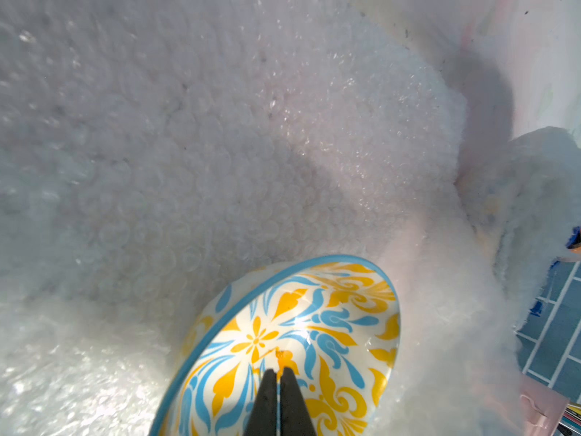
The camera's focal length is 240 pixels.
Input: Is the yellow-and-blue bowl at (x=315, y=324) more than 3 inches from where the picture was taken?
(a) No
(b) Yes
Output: (b)
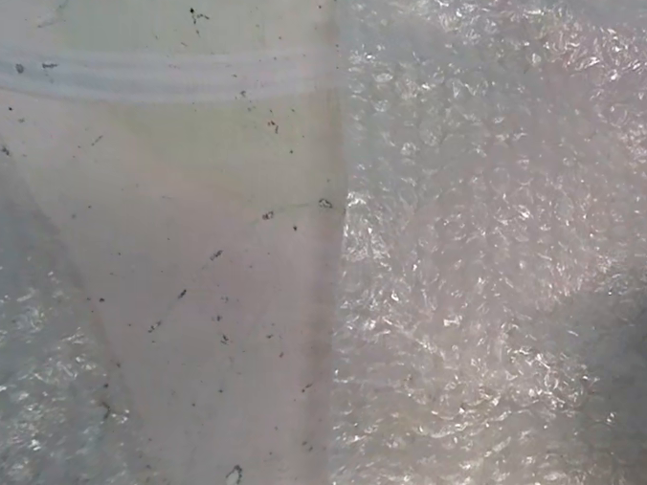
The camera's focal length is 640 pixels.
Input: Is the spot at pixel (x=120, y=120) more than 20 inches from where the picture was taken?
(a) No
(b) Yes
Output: (a)
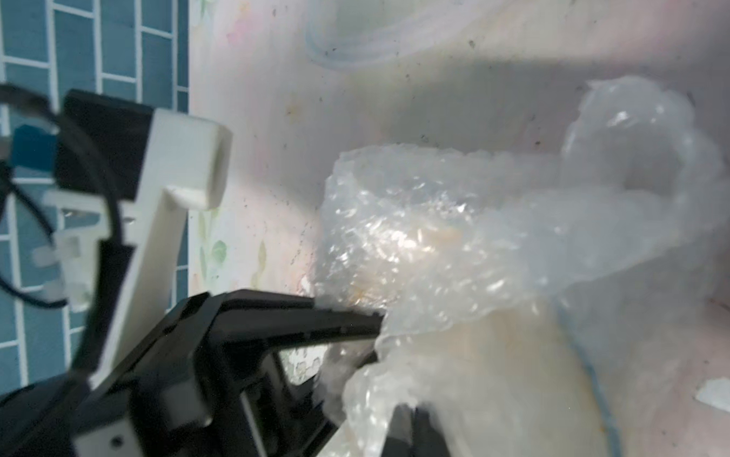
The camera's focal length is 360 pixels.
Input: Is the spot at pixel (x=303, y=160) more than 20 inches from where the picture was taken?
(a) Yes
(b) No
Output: (b)
